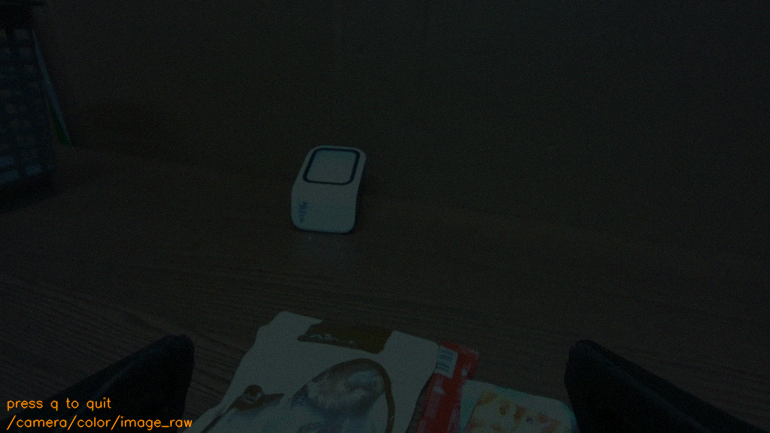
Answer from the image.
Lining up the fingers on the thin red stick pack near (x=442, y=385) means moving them 4.6cm right and 17.3cm down.
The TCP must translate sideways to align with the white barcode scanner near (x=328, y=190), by 7.2cm left.
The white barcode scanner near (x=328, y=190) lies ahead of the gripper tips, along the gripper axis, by 41.1cm.
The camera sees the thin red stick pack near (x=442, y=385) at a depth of 29.9cm.
